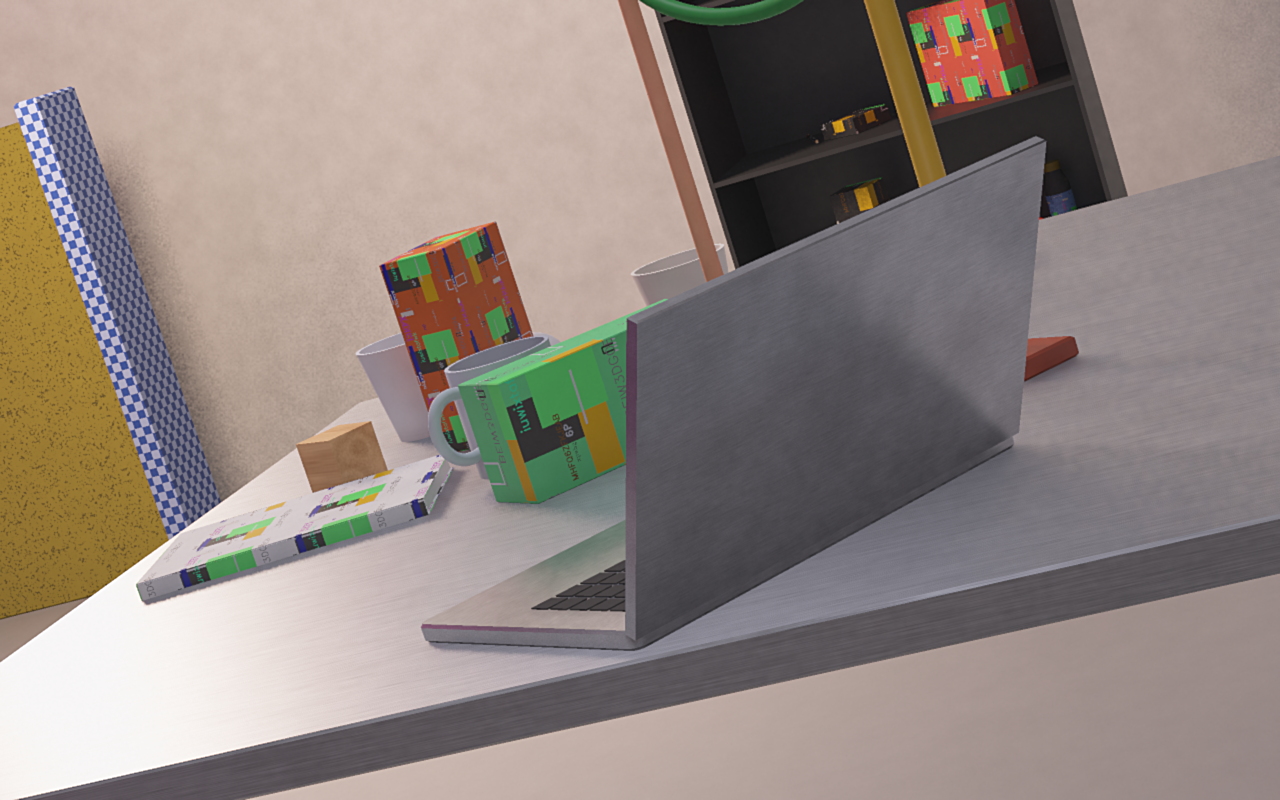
| the laptop at (795, 410) camera distance | 4.7 ft |
| more remote of the spot at (700, 172) and the box at (454, 308) | The spot at (700, 172) |
| viewer distance to the book at (297, 526) | 6.6 ft |
| sensor-to-spot at (652, 443) distance | 4.4 ft |
| the cube at (341, 455) range from camera | 7.0 ft |
